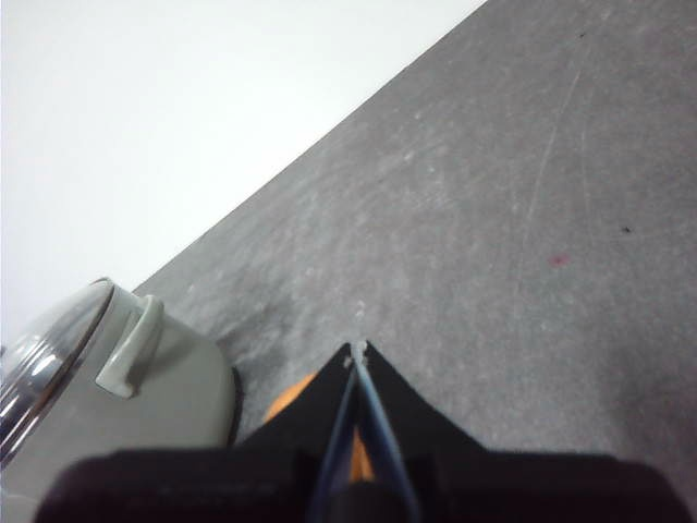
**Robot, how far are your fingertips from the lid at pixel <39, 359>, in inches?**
Around 16.6 inches to the lid at pixel <39, 359>.

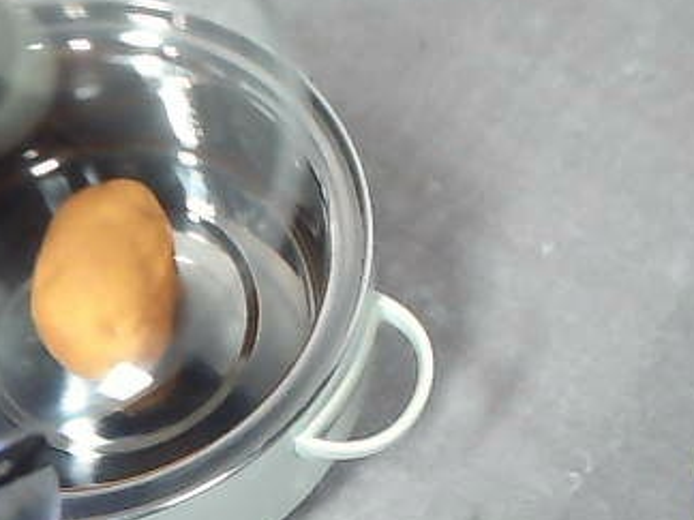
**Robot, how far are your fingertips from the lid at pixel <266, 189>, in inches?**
Around 13.0 inches to the lid at pixel <266, 189>.

